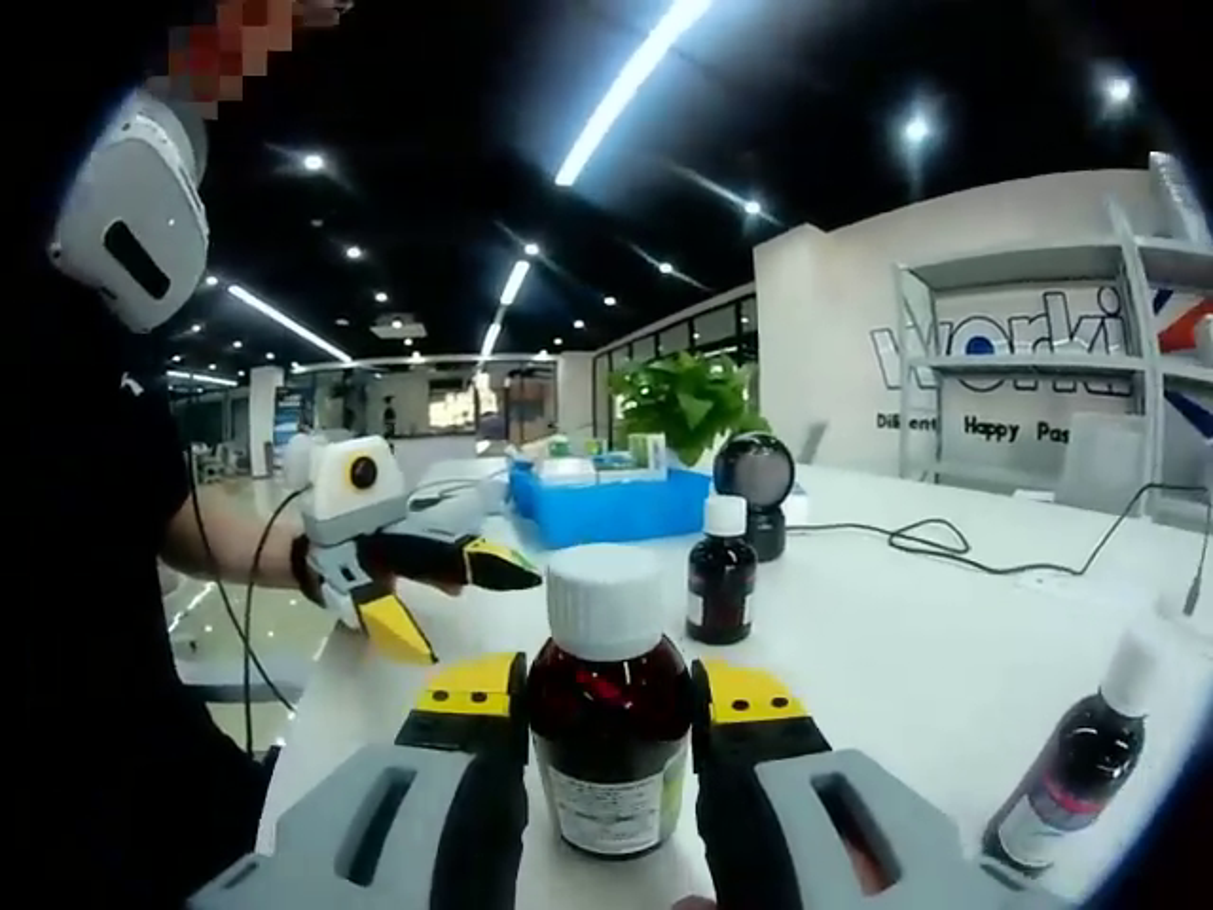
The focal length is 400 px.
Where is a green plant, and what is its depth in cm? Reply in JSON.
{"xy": [685, 397], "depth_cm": 75.9}
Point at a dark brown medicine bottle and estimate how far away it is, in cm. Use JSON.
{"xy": [609, 683], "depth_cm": 8.6}
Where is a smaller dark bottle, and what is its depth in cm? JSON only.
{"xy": [723, 569], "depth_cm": 24.8}
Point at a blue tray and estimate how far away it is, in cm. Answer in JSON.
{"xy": [633, 510], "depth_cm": 49.9}
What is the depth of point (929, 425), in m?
2.041
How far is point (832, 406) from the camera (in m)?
2.814
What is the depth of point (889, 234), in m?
2.107
